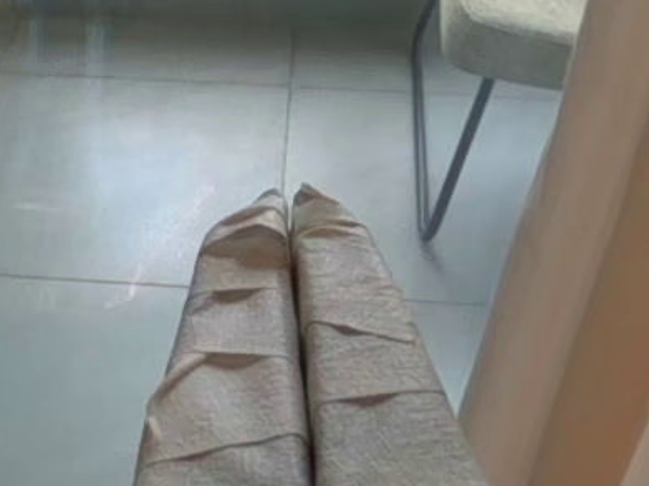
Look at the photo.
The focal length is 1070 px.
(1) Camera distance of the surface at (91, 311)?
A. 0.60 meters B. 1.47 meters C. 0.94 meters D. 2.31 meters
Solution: B
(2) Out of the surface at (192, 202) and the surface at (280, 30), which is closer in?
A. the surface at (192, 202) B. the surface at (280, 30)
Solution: A
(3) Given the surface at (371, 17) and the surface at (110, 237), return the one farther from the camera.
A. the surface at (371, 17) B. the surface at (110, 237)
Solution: A
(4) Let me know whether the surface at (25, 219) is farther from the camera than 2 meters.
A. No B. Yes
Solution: A
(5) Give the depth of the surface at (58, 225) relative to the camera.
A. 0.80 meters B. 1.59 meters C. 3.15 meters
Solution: B
